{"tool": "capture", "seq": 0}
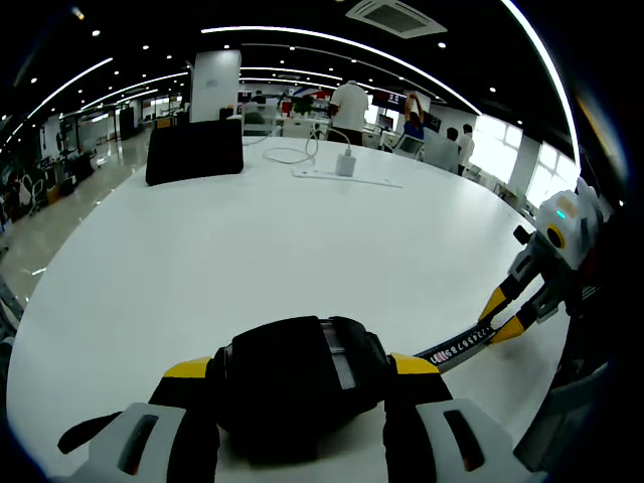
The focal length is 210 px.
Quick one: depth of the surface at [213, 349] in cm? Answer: 13.9
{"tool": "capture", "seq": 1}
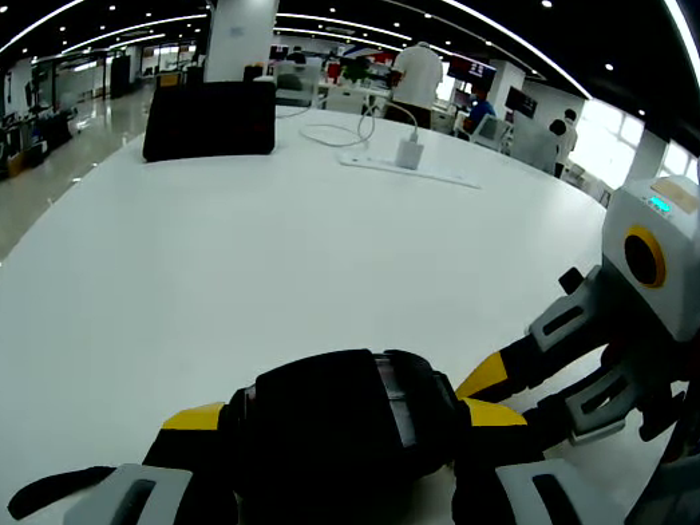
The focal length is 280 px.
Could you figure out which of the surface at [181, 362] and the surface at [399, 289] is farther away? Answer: surface at [399, 289]
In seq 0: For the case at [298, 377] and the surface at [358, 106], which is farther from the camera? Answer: surface at [358, 106]
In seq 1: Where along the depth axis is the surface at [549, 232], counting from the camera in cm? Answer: 42.0
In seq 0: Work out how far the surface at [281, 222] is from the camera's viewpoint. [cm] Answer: 28.2
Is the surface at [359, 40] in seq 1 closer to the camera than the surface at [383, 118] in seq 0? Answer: No.
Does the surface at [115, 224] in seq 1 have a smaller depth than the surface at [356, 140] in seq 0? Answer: Yes.
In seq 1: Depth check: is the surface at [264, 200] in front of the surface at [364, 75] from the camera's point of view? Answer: Yes.
